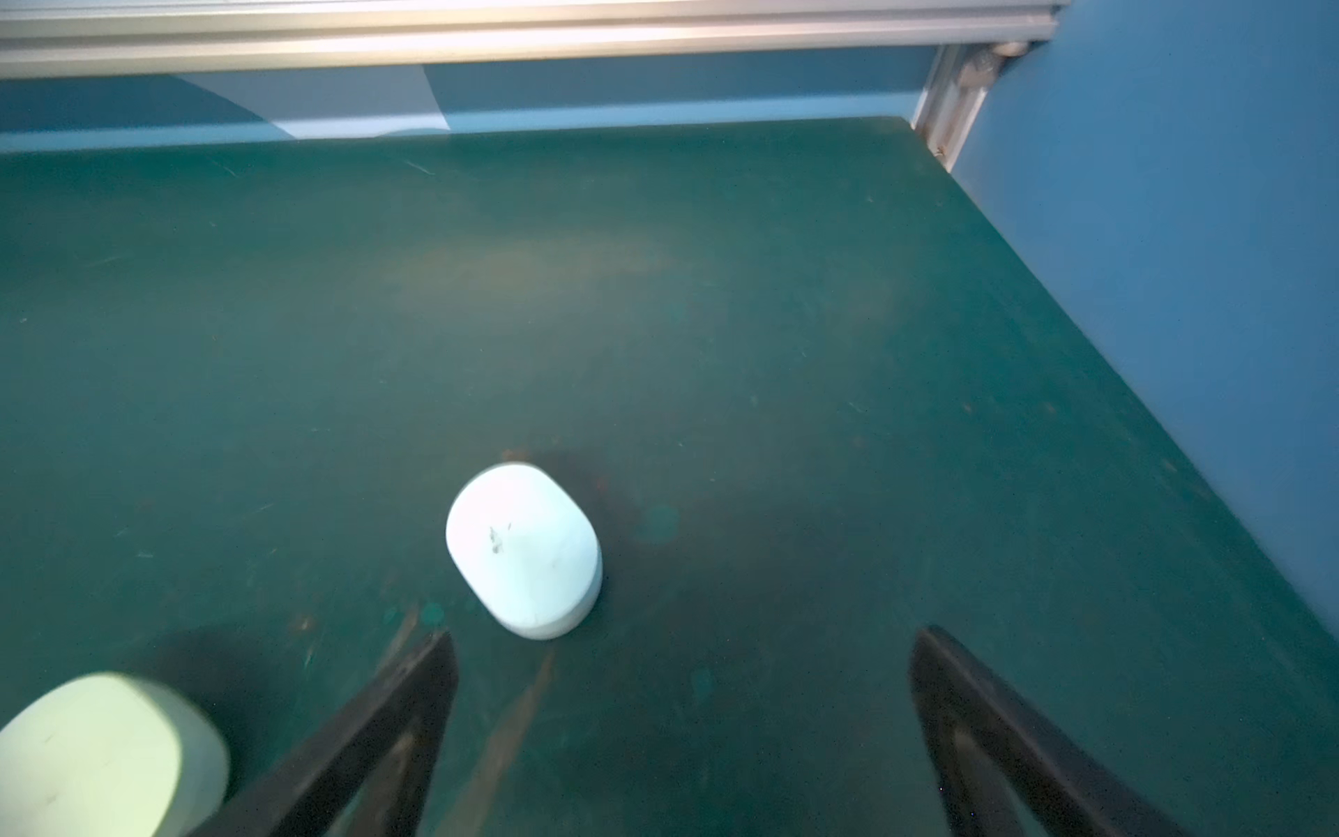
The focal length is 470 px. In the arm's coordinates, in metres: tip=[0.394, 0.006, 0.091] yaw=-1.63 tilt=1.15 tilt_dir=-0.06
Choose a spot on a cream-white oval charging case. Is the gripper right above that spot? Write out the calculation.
Cream-white oval charging case: pixel (523, 545)
Where the gripper would land: (670, 715)
Offset right in the image ≈ -0.051 m
Offset up in the image ≈ 0.042 m
Image right, in the arm's axes = (cos(yaw), sin(yaw)) = (cos(-1.63), sin(-1.63)) = (-0.059, -0.998)
Image up, in the arm's axes = (-sin(yaw), cos(yaw)) = (0.998, -0.059)
Move = offset right × image right + offset up × image up = -0.051 × (-0.059, -0.998) + 0.042 × (0.998, -0.059) = (0.045, 0.048) m
Goal = tip + move = (0.394, 0.006) + (0.045, 0.048) = (0.439, 0.054) m
Length of the move = √(0.045² + 0.048²) = 0.066 m
Lined up (within 0.02 m)? 0.066 ≥ 0.02, so no
